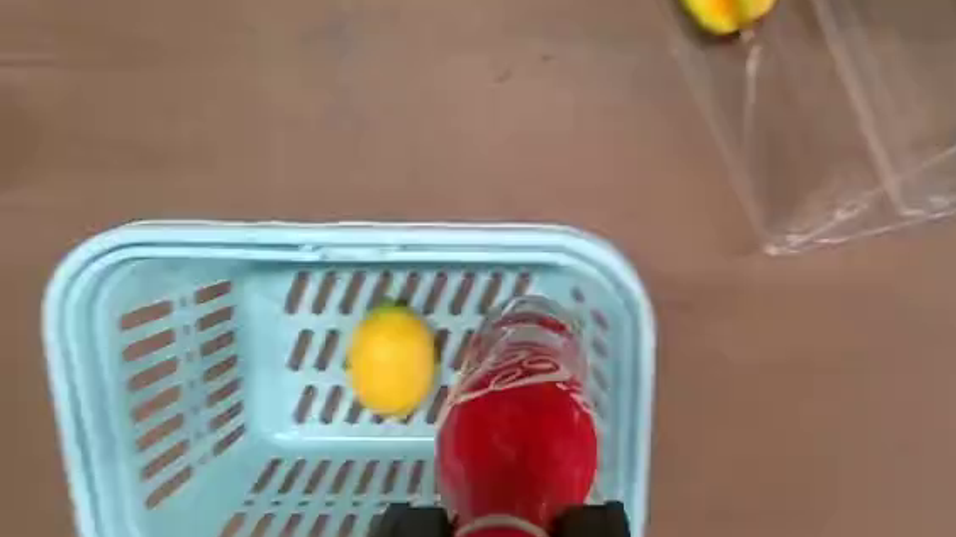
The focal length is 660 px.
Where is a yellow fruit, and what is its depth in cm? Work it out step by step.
Location: (394, 354)
Endpoints: (392, 305), (392, 415)
Size in the image = 415 - 305 = 110 px
Physical size ≈ 8.3 cm
Distance = focal length * physical size / size in the image = 660 * 8.3 / 110 = 49.8 cm
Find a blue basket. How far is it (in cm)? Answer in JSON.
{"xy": [231, 473], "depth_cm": 48.5}
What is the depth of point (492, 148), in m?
0.50
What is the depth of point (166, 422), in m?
0.42
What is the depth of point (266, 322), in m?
0.52
